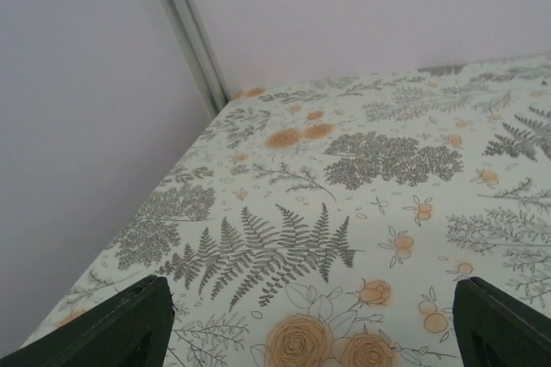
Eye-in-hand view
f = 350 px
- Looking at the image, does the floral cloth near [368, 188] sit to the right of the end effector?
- yes
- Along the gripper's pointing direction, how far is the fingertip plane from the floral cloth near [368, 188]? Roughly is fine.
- Roughly 19 cm ahead of the tips.
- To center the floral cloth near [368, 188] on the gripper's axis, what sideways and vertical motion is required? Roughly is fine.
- Move 5 cm to the right and 7 cm down.
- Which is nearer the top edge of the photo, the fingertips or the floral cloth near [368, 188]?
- The floral cloth near [368, 188] is nearer the top of the photo than the fingertips.
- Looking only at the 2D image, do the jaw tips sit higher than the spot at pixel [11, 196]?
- No.
